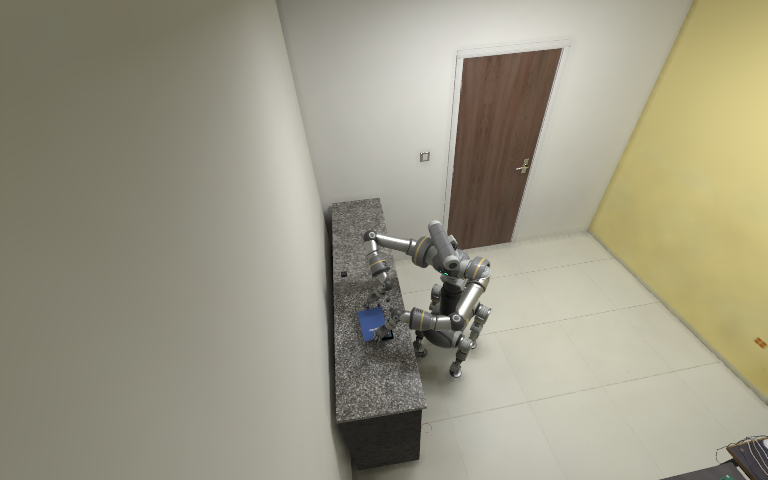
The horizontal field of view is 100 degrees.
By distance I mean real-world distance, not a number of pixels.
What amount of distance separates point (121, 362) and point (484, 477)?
244.8 centimetres

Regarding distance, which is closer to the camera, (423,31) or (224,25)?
(224,25)

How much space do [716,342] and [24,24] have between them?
3.928m

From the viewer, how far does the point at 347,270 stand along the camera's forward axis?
2.321 meters

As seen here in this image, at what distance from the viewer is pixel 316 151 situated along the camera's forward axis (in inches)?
104.51

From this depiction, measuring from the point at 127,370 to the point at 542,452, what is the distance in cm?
262.9

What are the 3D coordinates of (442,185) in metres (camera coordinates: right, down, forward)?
(0.561, -0.522, 3.083)

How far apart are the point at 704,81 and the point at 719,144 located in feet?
1.601

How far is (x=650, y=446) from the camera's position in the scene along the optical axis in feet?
7.131

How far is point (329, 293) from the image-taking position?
8.238 ft

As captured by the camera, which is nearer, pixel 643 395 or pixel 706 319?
pixel 643 395

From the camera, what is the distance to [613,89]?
2.744m

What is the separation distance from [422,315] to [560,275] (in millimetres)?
2348

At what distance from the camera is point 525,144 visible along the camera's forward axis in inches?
116.06

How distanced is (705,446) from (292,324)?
289.6cm

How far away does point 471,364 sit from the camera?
267.7 cm

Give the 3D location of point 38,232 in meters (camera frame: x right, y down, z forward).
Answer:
(-0.286, -0.006, 0.266)

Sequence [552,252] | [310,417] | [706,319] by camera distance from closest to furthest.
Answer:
[310,417]
[706,319]
[552,252]

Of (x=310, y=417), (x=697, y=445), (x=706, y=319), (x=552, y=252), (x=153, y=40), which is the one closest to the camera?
(x=153, y=40)

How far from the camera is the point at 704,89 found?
241.1 centimetres

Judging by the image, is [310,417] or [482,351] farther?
[482,351]

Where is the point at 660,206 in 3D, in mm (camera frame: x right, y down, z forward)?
(2486, -301, 2892)

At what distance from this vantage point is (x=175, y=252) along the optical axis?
1.518 ft
